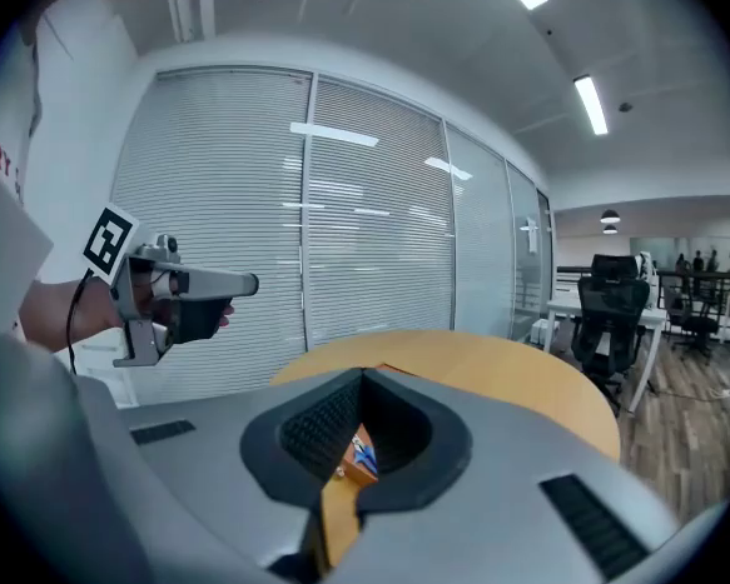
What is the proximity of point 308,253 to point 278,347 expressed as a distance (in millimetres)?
514

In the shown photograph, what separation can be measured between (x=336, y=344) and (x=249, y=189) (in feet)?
2.846

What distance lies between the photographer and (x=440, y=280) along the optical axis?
1.320 metres

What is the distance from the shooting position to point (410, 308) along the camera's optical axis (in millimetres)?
1234

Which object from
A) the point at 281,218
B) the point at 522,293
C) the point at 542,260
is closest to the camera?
the point at 281,218

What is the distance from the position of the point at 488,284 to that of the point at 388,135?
1539 millimetres

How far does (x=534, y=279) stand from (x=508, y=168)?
5.179 feet

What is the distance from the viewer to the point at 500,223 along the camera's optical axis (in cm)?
163.8

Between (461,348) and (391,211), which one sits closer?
(461,348)

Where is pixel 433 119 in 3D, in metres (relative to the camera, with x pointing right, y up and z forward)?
(0.581, 1.452, 1.178)

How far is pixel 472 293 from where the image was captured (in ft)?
4.928

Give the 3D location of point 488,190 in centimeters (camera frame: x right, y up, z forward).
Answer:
(123.4, 99.4, 152.0)

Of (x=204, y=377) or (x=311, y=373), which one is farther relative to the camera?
(x=204, y=377)

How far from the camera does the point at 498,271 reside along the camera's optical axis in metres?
1.680

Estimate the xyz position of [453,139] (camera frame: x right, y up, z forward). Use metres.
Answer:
(0.788, 1.342, 1.278)

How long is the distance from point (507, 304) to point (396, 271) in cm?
159.4

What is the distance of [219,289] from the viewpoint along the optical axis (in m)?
0.154

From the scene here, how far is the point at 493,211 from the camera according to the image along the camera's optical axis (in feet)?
5.154

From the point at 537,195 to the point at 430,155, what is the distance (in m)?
2.525

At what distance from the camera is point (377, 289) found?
111.7 cm

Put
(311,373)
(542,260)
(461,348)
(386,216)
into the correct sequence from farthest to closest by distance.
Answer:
(542,260), (386,216), (461,348), (311,373)

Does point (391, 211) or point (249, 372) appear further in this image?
point (391, 211)

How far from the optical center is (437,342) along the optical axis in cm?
82.8
